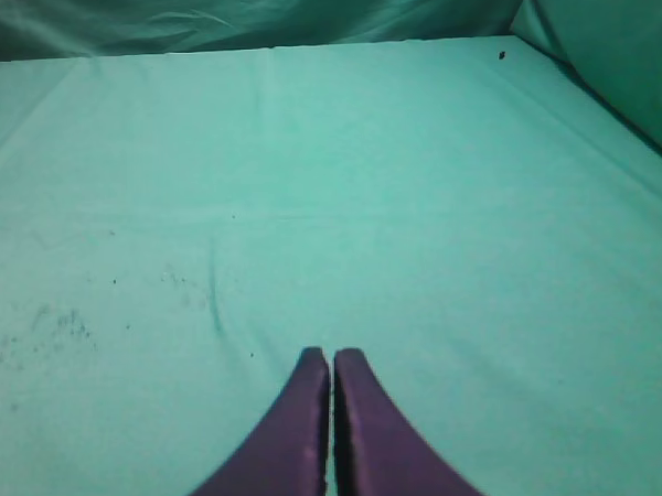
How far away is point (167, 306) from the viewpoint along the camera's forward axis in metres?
0.33

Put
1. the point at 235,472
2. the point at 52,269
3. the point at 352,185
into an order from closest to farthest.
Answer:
1. the point at 235,472
2. the point at 52,269
3. the point at 352,185

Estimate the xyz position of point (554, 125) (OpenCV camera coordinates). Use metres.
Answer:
(0.197, -0.109, 0.477)

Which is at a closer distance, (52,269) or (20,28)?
(52,269)

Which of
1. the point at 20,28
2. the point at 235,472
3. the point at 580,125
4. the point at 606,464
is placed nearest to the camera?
the point at 235,472

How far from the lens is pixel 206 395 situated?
28.0cm

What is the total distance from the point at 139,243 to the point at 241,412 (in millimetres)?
162

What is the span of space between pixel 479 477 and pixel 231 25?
0.61 m

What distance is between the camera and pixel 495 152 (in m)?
0.45

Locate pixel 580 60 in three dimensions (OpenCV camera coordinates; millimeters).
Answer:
(245, -185, 528)

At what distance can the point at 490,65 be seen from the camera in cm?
58.3

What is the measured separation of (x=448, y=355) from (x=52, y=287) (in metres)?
0.25

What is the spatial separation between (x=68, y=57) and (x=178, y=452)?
586mm

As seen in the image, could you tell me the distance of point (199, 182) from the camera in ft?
1.42

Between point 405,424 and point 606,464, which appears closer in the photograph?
point 405,424

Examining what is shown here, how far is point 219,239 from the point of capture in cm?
37.7

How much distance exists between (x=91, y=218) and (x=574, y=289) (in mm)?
334

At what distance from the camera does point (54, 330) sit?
1.046ft

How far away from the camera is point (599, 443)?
0.823 feet

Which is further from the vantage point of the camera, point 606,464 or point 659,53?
point 659,53

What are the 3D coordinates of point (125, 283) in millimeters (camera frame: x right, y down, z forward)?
(-131, 23, 347)

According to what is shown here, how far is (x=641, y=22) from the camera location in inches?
17.48

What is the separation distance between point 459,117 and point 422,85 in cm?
7.7
